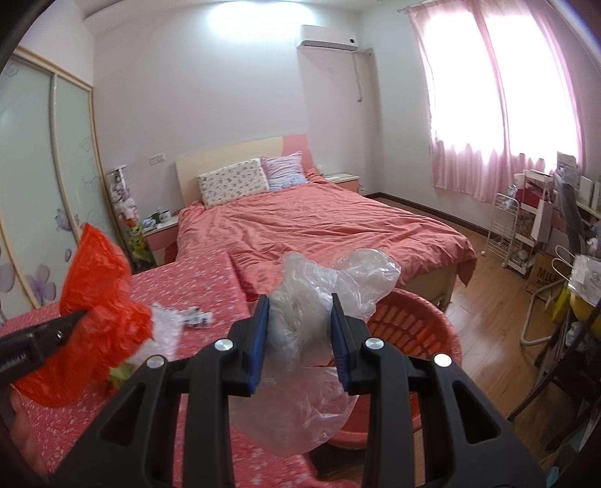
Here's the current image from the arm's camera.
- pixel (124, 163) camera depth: 1.85m.
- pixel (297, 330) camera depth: 0.10m.
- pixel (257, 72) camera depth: 2.08m.
